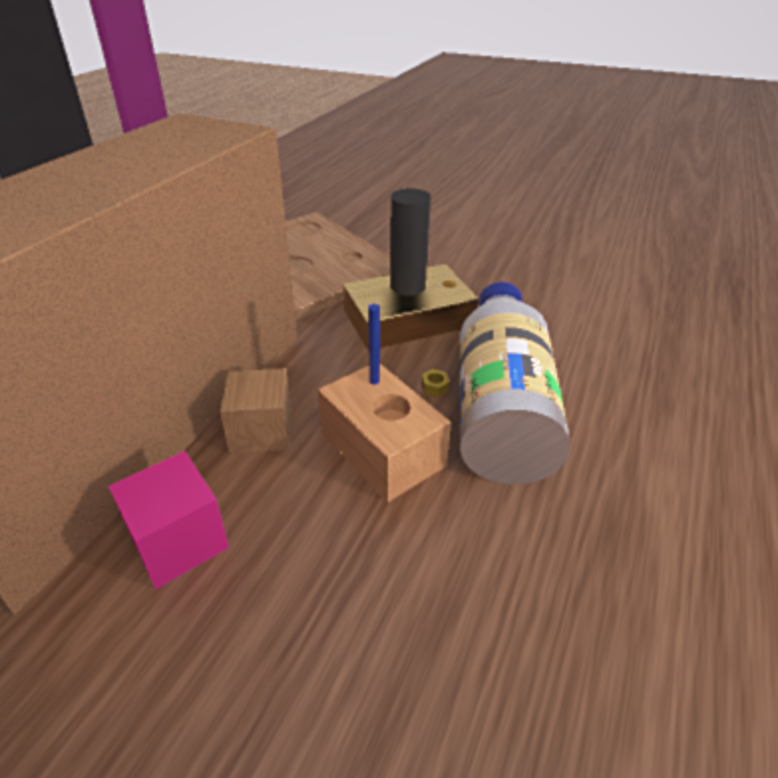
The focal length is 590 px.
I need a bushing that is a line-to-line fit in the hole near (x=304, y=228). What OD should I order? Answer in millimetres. 33
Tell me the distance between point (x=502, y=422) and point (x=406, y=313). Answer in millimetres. 137
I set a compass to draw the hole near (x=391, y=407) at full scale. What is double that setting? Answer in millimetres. 21
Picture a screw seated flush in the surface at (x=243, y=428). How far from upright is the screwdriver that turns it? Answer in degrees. 90
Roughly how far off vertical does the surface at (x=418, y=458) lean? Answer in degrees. 0
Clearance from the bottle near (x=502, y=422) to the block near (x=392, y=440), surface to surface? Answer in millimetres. 5
